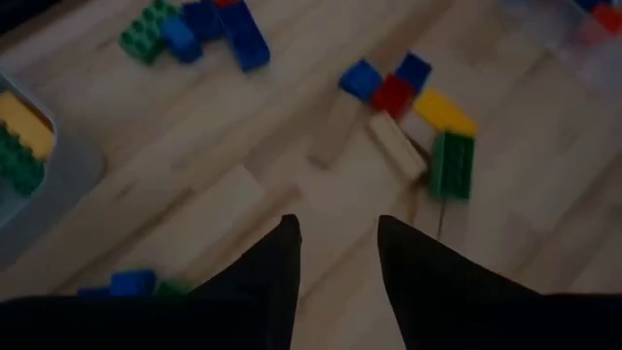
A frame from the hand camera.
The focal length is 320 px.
> Is the blue brick at 362,78 narrow enough for fingers limited to a 2 cm opening? Yes or no?
No
> Is the 2 cm finger gap too small to fit the red brick at 392,98? Yes or no?
Yes
> In the camera's frame, what displacement brings the blue brick at 362,78 to where the green brick at 454,146 is? Give left/right, up/down and forward/back. [centimeters] Count right and up and forward as positive.
(8.5, -7.1, -2.1)
> is a 6 cm opening between the fingers wide enough for the green brick at 454,146? Yes or no?
Yes
> Work out the camera-relative left/right, up/down and forward/back move that takes the green brick at 454,146 to the spot where the red brick at 392,98 is. [centimeters] Positive means right and up and forward.
(-5.5, 5.0, 1.8)
